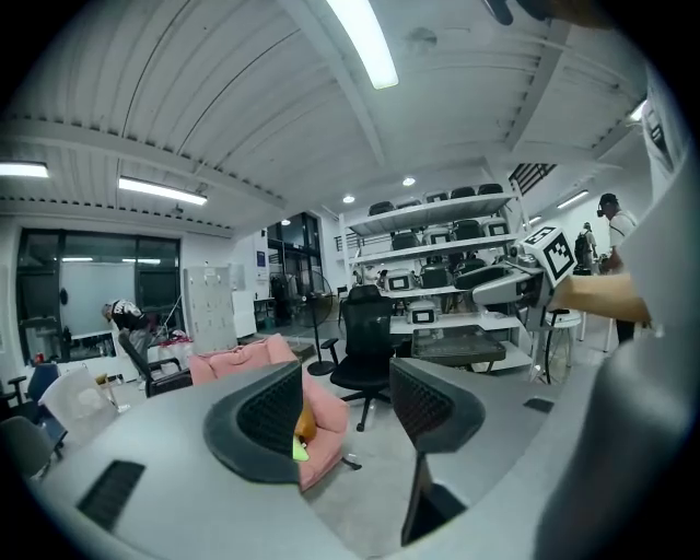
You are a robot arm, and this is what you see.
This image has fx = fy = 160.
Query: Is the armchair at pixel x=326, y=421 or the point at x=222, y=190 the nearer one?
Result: armchair at pixel x=326, y=421
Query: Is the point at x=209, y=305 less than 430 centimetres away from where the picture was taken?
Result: Yes.
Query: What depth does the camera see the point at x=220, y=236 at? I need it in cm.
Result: 329.6
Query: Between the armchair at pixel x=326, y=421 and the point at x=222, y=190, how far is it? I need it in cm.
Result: 316.4
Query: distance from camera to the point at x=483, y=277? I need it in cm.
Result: 25.6
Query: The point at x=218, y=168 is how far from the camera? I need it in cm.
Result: 160.9
